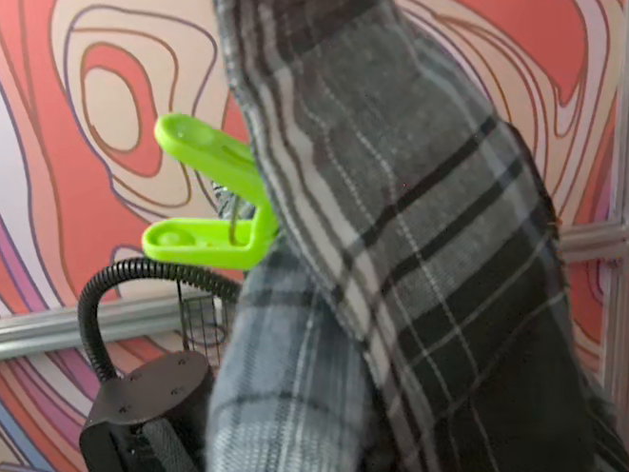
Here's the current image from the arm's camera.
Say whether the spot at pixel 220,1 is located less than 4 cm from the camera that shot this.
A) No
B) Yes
A) No
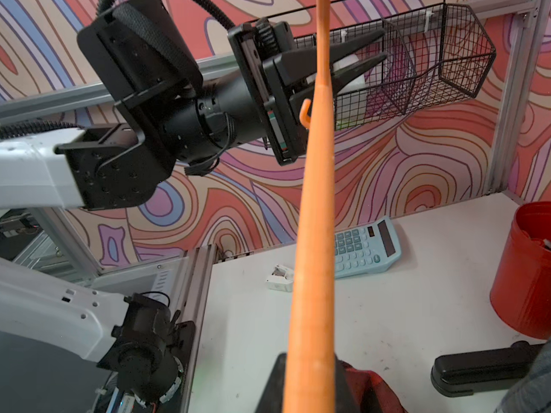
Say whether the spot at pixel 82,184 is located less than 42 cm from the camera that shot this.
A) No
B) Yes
B) Yes
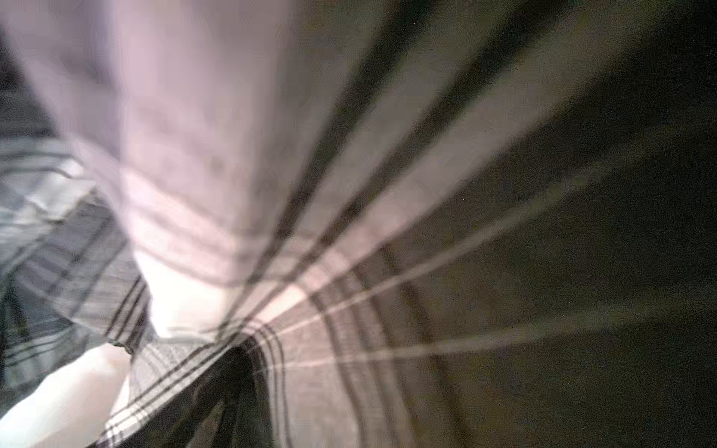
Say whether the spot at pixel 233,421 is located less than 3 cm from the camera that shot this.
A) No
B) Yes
A) No
